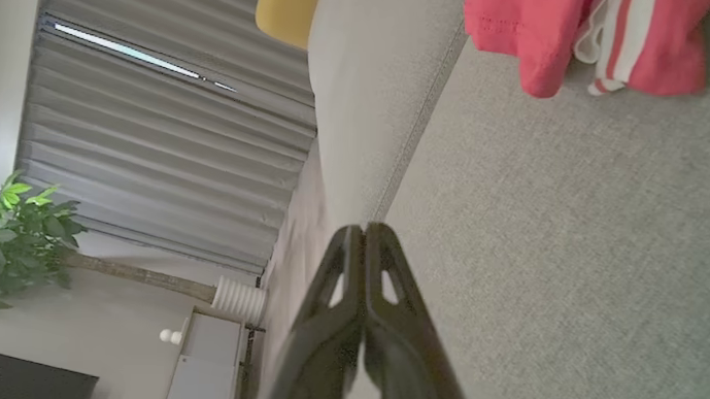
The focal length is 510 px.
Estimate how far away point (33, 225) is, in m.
3.116
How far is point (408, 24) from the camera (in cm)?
64.1
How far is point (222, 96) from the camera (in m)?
3.691
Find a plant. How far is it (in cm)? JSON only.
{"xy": [21, 229], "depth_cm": 304.1}
